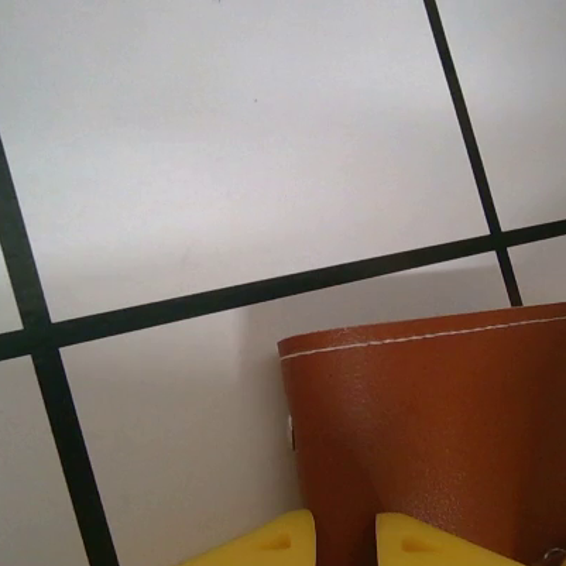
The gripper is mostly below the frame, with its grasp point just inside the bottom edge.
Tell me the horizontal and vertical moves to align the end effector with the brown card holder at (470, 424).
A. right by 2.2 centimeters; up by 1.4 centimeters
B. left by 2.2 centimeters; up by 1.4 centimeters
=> A. right by 2.2 centimeters; up by 1.4 centimeters
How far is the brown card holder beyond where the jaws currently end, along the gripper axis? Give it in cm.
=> 1.5 centimeters
